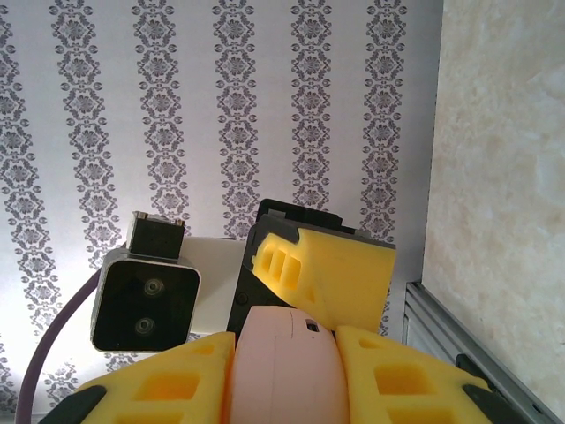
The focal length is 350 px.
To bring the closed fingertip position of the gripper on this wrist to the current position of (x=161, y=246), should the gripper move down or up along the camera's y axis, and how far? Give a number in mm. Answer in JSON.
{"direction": "up", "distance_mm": 21}

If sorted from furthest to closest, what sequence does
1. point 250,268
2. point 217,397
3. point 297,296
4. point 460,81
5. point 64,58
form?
1. point 64,58
2. point 460,81
3. point 250,268
4. point 297,296
5. point 217,397

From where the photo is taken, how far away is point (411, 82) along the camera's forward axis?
63.5 cm

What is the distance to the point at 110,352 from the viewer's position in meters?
0.148

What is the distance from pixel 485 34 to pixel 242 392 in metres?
0.532

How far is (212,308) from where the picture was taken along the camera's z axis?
0.181m

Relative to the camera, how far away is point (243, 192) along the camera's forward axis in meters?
0.669

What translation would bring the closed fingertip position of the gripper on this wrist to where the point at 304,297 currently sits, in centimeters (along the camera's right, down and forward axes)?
(0.6, -1.0, 1.4)

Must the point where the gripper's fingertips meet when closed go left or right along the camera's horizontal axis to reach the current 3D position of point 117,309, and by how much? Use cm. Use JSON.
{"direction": "left", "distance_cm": 7.1}

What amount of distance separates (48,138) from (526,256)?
764mm

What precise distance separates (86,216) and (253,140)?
0.356m

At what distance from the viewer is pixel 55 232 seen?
670mm

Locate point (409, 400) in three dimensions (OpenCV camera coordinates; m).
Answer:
(0.023, 0.033, 0.061)

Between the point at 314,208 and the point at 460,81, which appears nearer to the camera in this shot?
the point at 460,81

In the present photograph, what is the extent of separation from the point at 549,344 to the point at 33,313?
2.840 ft

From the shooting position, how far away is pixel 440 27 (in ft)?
2.018

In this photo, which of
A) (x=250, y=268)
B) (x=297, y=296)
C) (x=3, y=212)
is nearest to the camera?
(x=297, y=296)

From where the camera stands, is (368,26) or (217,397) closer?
(217,397)

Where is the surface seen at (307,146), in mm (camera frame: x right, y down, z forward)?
(47, -131, 654)

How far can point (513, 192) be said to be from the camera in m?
0.400

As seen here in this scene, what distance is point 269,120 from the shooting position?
641 mm

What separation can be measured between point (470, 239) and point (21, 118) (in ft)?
2.538

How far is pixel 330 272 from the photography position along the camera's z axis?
10.5cm

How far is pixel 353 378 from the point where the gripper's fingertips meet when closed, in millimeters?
25

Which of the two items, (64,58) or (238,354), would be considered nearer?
(238,354)

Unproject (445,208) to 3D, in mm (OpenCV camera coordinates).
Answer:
(262, -12, 558)

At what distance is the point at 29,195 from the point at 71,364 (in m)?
0.370
